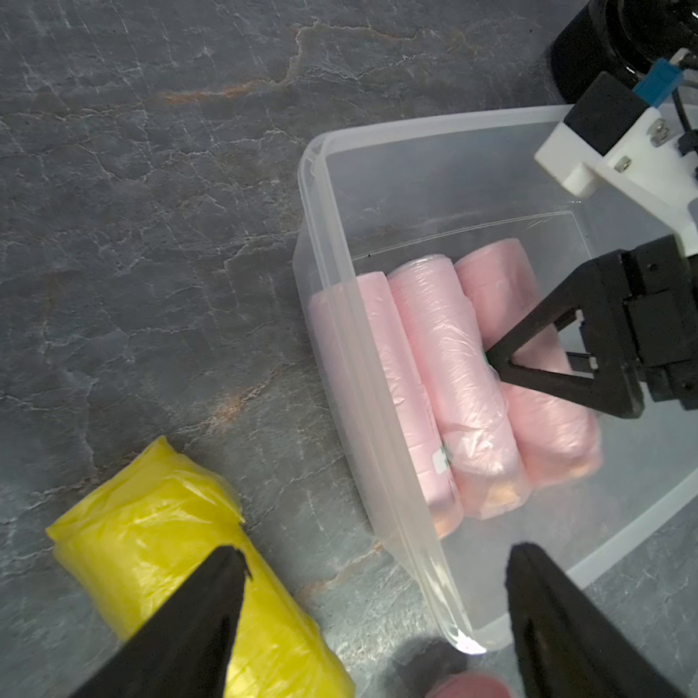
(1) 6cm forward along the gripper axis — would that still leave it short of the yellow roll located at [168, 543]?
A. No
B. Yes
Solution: A. No
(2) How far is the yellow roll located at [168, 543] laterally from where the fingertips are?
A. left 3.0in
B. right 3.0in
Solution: A. left 3.0in
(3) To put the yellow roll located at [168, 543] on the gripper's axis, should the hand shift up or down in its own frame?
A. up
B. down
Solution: B. down
